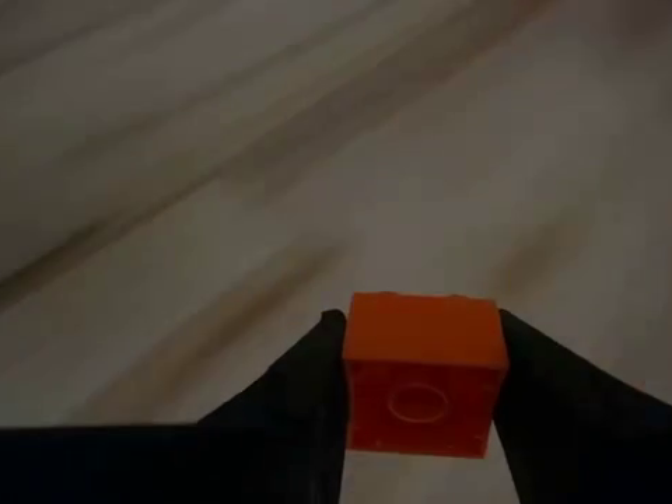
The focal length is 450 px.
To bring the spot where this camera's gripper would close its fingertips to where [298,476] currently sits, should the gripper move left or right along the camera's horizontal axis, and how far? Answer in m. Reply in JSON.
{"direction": "left", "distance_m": 0.025}

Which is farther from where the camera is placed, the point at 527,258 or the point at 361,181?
the point at 527,258

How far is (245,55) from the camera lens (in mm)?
205

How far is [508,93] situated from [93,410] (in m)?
0.26

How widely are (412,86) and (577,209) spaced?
0.445 feet

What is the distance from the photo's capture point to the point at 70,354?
0.18 metres

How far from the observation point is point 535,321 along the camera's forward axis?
26.3cm

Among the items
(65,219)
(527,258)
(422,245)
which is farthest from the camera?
(527,258)

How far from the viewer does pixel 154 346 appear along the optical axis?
0.19m

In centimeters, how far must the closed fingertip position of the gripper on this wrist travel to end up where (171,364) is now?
12.6

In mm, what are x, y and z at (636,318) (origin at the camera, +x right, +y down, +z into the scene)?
(210, 47, 296)

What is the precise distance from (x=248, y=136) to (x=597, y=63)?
23.6cm

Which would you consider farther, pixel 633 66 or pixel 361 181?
pixel 633 66

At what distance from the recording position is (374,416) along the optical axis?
8.9cm

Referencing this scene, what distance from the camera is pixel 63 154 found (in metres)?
0.18

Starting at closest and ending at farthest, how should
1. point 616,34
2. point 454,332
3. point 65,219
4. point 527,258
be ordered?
point 454,332 < point 65,219 < point 527,258 < point 616,34

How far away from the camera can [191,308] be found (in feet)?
0.65

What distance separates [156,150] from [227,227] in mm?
42

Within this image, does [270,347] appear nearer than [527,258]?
Yes

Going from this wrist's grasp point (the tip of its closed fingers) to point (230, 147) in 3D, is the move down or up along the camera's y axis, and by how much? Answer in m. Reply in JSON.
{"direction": "up", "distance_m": 0.065}

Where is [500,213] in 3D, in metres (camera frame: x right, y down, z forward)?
(0.095, -0.022, 0.254)

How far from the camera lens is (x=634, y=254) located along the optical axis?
296 millimetres

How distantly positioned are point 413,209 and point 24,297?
0.555ft

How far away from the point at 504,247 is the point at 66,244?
0.21m

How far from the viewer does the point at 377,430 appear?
0.300 ft

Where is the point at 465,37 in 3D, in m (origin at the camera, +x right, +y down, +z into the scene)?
(0.072, -0.119, 0.246)

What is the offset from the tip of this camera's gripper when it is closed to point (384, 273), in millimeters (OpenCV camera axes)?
(4, -9, 120)
